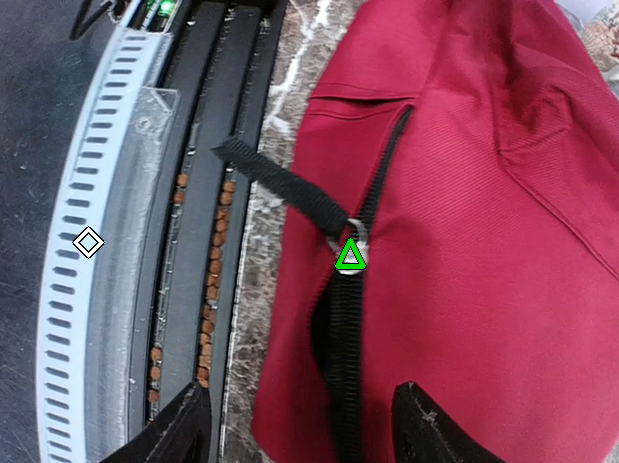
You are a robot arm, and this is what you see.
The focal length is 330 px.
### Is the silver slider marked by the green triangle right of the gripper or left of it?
right

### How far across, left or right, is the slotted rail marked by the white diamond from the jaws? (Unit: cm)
13.0 cm left, approximately.

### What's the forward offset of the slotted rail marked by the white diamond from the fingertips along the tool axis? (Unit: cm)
The slotted rail marked by the white diamond: 9.1 cm.

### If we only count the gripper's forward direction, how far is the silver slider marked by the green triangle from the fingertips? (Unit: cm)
Approximately 2.5 cm.

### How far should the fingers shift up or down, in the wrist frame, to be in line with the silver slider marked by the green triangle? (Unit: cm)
3.9 cm up in the wrist view.

